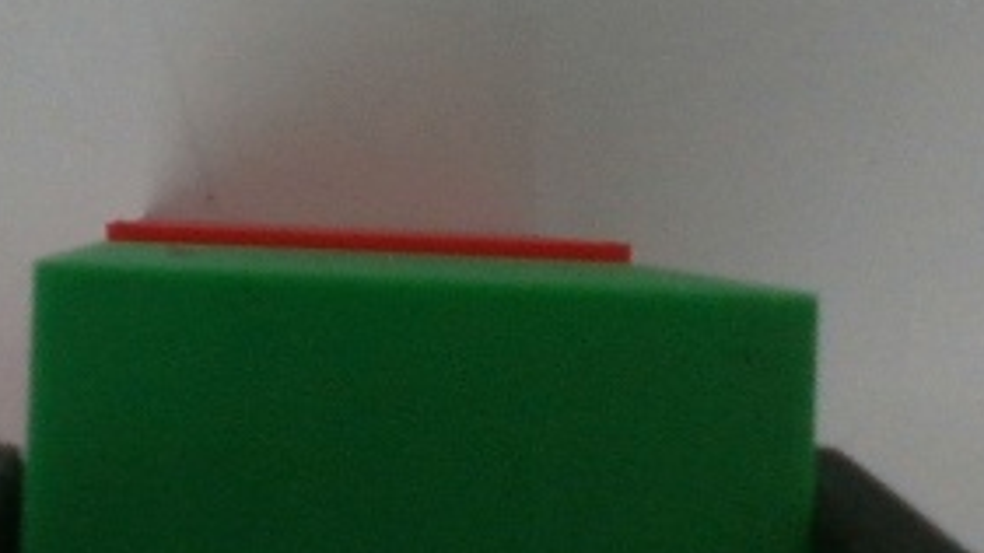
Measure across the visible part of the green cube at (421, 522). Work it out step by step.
Actual size ≈ 5.1 cm
Edges: (26, 514), (806, 531)
Size in pixels = sqrt((806 - 26)^2 + (531 - 514)^2) = 780 px
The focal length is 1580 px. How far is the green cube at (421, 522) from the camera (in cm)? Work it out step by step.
Depth = focal length * actual size / size in pixels = 1580 * 5.1 / 780 = 10.3 cm
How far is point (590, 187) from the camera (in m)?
0.198
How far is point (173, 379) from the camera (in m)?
0.104
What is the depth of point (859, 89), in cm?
20.2
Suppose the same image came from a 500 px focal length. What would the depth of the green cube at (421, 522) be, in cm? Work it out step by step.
Depth = focal length * actual size / size in pixels = 500 * 5.1 / 780 = 3.3 cm
